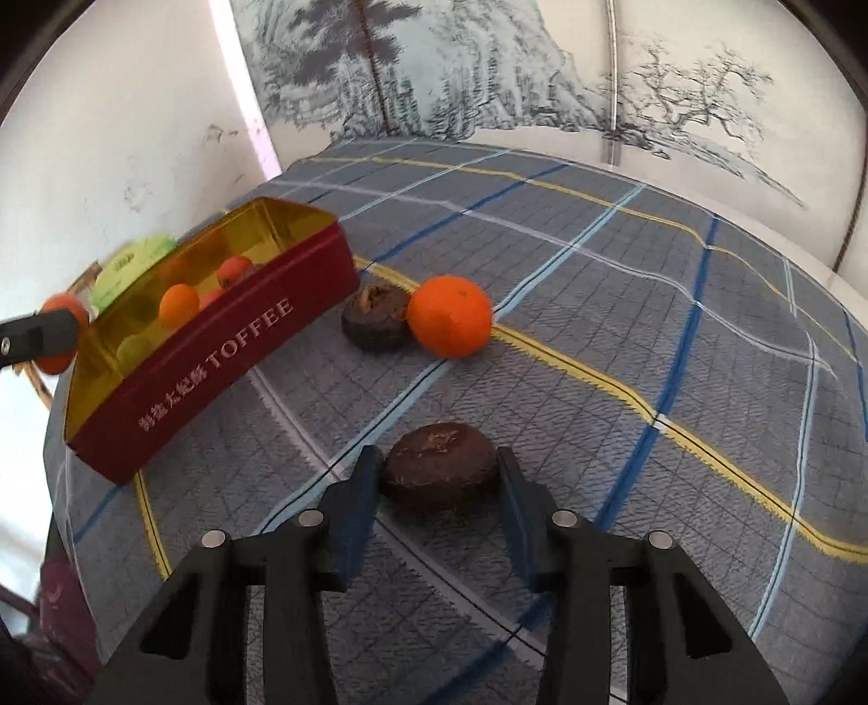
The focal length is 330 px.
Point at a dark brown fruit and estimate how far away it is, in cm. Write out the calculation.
Pixel: (441, 472)
Edge pixels: (382, 472), (496, 459)
Size in pixels = sqrt((496 - 382)**2 + (472 - 459)**2) = 115 px
Real size ~ 3.8 cm
Depth = focal length * real size / size in pixels = 330 * 3.8 / 115 = 10.9 cm
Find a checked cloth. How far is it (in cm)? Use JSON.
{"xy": [651, 326], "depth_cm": 16.5}
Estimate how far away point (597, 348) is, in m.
0.160
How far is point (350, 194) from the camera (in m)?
0.354
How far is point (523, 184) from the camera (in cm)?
31.6
